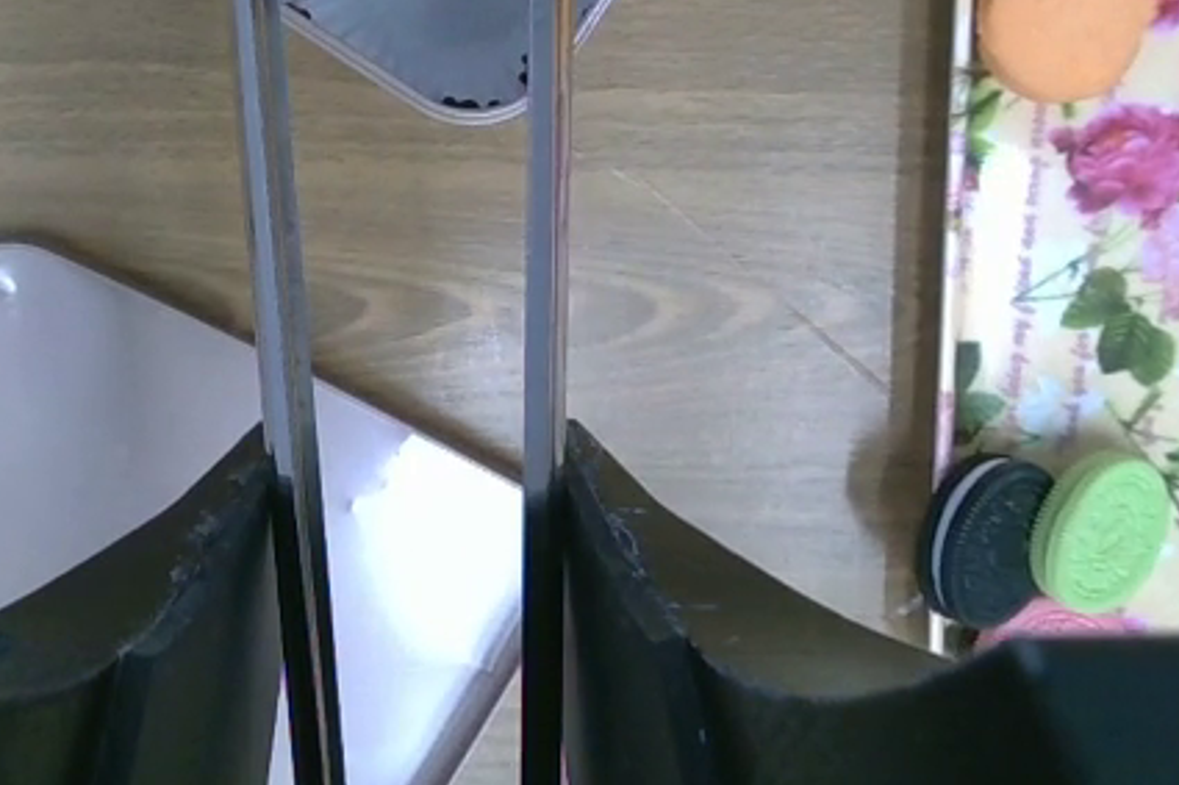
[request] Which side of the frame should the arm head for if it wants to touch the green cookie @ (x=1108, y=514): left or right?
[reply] right
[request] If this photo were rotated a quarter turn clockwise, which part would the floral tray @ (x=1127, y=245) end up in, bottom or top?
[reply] bottom
